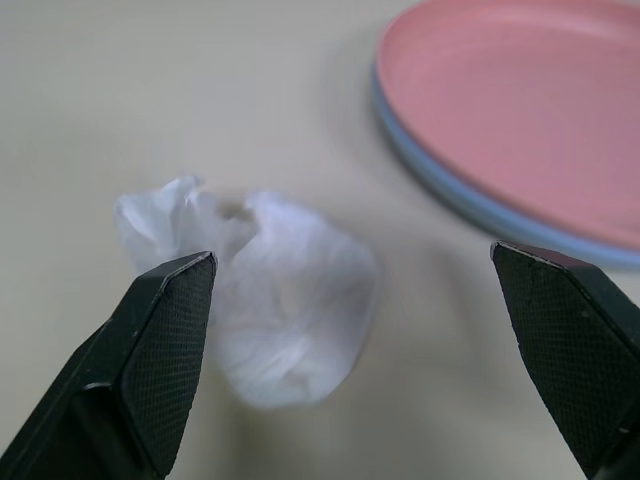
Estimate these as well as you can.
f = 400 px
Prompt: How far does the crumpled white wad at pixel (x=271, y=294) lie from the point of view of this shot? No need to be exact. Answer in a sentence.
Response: That's 129 mm.

